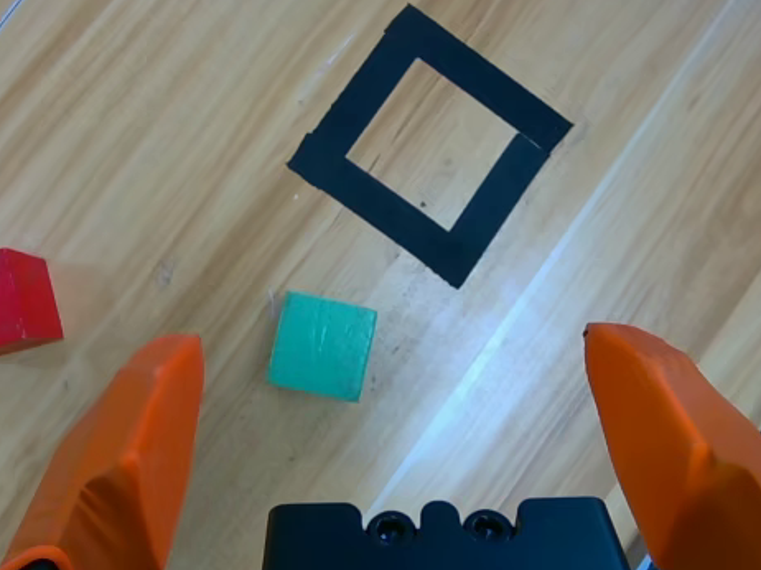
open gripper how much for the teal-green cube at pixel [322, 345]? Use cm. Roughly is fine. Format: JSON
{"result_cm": 4}
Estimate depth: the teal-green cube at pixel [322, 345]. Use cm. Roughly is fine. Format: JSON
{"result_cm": 27}
